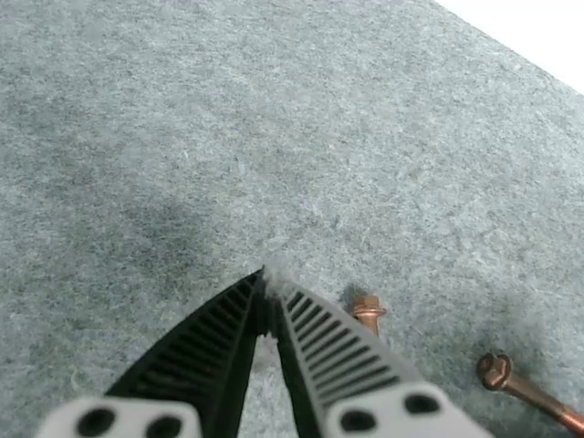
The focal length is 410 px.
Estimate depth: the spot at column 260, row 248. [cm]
The spot at column 260, row 248 sits about 22.5 cm away.
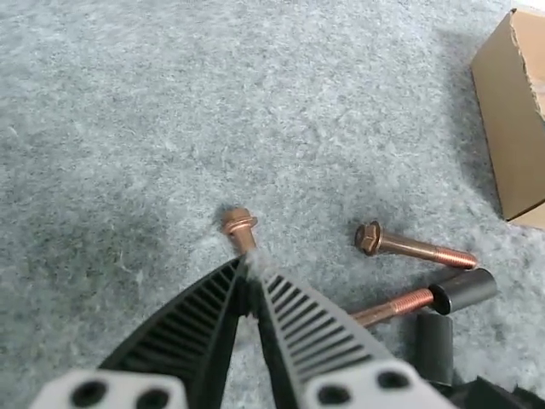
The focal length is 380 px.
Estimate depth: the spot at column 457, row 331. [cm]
The spot at column 457, row 331 sits about 20.8 cm away.
